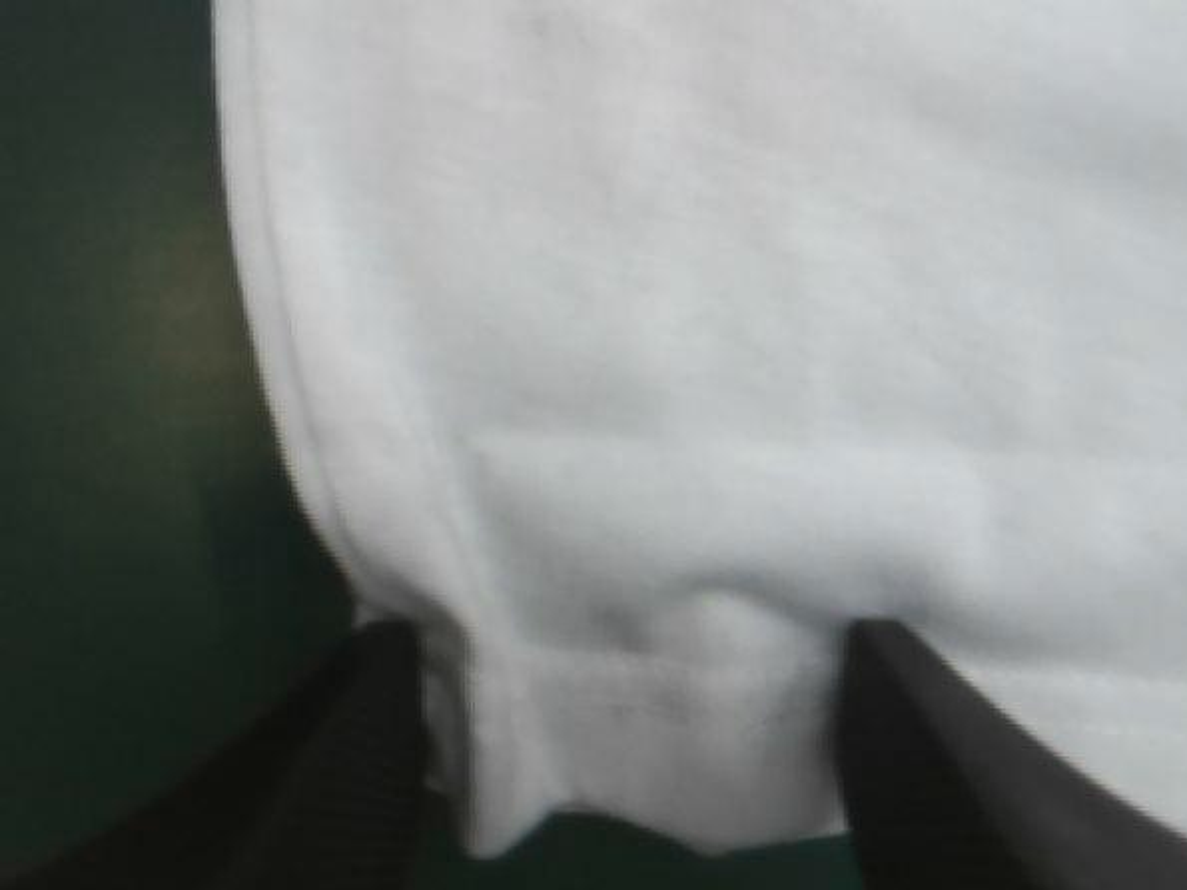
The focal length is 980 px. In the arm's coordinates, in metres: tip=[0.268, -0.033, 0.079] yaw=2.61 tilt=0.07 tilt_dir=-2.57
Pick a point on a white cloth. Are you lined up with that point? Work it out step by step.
White cloth: pixel (703, 334)
Going straight down, the gripper lands at: (643, 688)
Error right in the image ≈ 0.008 m
Error up in the image ≈ 0.044 m
Image right, in the arm's axes = (cos(yaw), sin(yaw)) = (cos(2.61), sin(2.61)) = (-0.862, 0.507)
Image up, in the arm's axes = (-sin(yaw), cos(yaw)) = (-0.507, -0.862)
Move = error right * image right + error up * image up = 0.008 * (-0.862, 0.507) + 0.044 * (-0.507, -0.862) = (-0.029, -0.034) m
Target = tip + move = (0.268, -0.033) + (-0.029, -0.034) = (0.239, -0.067) m
Distance to move = sqrt((-0.029)^2 + (-0.034)^2) = 0.045 m
Lined up (within 0.02 m)? 0.045 >= 0.02, so no
